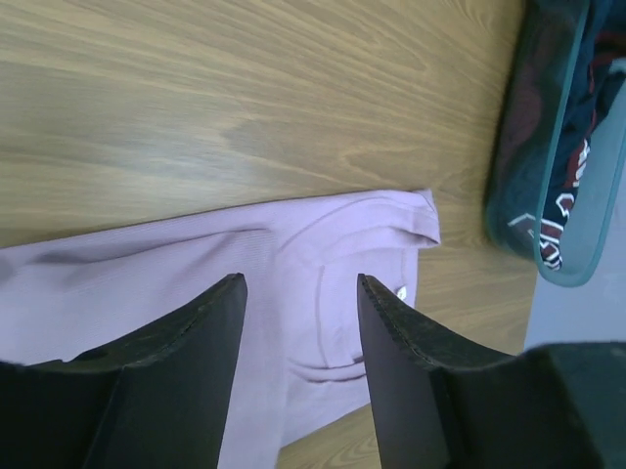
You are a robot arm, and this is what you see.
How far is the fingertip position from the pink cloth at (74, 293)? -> About 13.5 cm straight-line.
